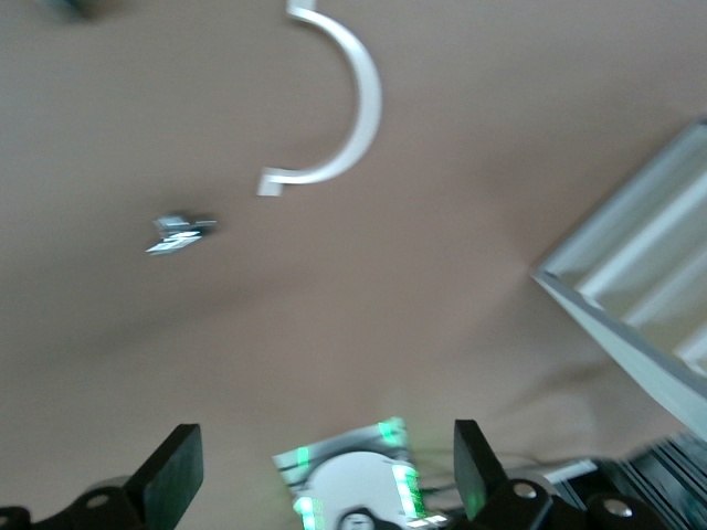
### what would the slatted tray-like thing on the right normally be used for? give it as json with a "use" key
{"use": "holding or sorting small items"}

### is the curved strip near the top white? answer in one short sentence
yes, the curved strip is white.

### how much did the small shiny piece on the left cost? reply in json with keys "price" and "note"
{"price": null, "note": "can't tell the price from a photo"}

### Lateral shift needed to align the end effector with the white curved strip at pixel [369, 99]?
22 millimetres to the right

